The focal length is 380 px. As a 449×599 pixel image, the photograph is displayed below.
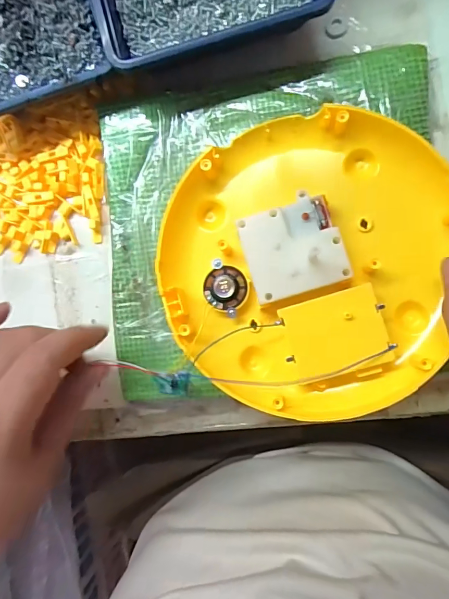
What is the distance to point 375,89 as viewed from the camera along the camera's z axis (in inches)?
9.90

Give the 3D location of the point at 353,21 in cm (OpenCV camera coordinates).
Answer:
(9.1, -19.8, 26.9)

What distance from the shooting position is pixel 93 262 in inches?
11.28

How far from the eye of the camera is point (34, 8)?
0.263m

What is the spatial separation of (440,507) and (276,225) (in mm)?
244

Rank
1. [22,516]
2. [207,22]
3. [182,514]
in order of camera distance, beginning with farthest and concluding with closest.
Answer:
[182,514], [207,22], [22,516]

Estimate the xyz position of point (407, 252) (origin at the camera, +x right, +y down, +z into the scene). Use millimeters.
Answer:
(113, -29, 233)

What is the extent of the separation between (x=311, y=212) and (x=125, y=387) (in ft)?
0.558

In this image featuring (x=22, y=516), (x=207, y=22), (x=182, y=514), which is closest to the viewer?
(x=22, y=516)

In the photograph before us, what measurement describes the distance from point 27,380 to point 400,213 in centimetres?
23.3

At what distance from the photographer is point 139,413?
0.923ft

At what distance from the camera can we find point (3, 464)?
0.609ft

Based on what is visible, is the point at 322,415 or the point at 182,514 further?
the point at 182,514

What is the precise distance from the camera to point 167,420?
0.923 ft

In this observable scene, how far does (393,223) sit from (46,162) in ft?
0.821

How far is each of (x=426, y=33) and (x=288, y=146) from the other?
0.129 meters

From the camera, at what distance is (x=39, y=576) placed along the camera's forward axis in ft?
1.640

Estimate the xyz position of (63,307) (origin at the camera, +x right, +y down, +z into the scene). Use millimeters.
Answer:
(-122, 6, 287)

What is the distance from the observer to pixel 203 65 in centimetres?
27.5

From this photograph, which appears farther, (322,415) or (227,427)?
(227,427)

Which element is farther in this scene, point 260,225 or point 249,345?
point 249,345

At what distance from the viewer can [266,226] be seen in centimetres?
22.5

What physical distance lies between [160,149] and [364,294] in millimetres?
171
